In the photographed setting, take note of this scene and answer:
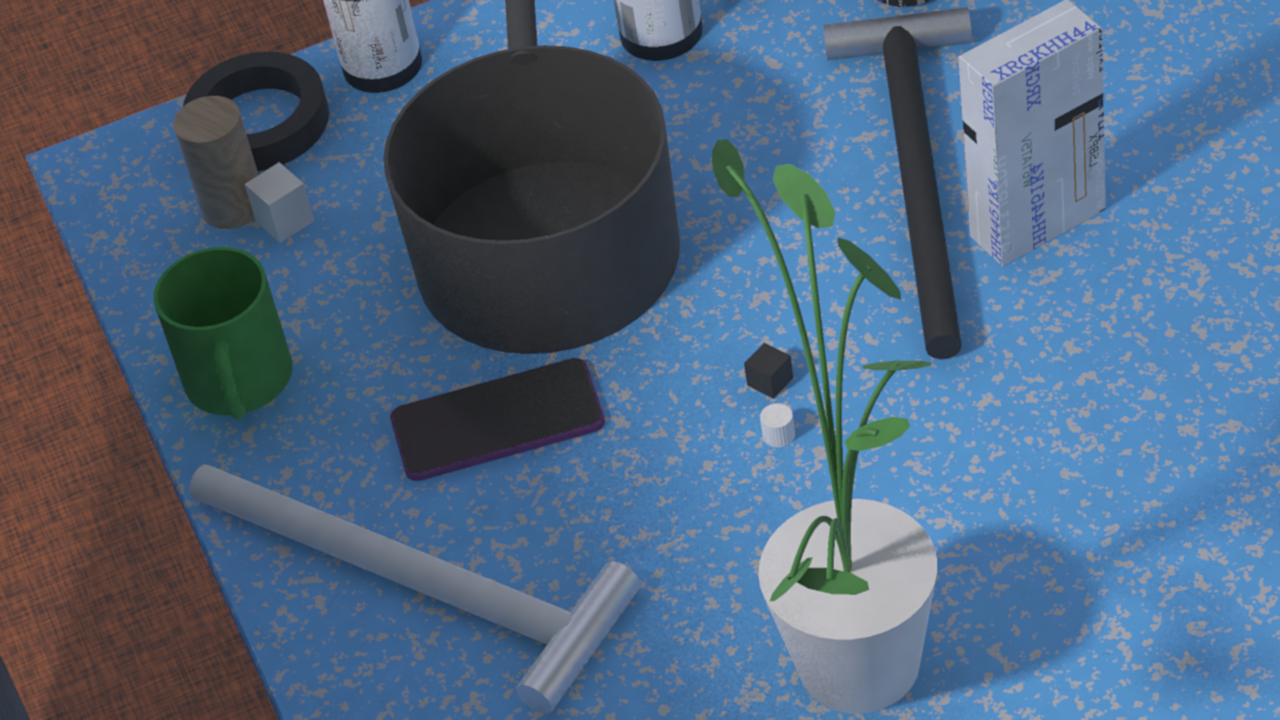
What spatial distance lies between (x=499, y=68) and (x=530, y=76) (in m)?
0.024

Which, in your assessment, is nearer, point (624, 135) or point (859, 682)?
point (859, 682)

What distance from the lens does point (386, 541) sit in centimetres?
204.4

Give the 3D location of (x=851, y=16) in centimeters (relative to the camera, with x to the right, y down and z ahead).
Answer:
(16.3, -26.5, 237.4)

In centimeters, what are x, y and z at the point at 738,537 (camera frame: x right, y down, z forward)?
(6.5, 11.8, 204.1)

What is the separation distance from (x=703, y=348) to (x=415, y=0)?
58.86 inches

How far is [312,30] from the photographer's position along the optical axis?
3.552 meters

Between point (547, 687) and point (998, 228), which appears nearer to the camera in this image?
point (547, 687)

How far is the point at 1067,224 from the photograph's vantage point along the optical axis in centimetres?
218.7

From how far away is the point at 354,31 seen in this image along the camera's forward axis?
233.8 cm

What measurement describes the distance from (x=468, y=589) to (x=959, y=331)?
0.389m

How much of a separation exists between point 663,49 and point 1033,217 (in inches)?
13.93

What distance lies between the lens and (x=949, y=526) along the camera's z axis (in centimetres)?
202.5

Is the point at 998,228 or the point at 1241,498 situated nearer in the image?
the point at 1241,498

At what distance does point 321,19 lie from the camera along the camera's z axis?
356.3 centimetres

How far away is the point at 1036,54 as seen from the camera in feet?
6.771

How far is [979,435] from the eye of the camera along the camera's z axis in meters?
2.074
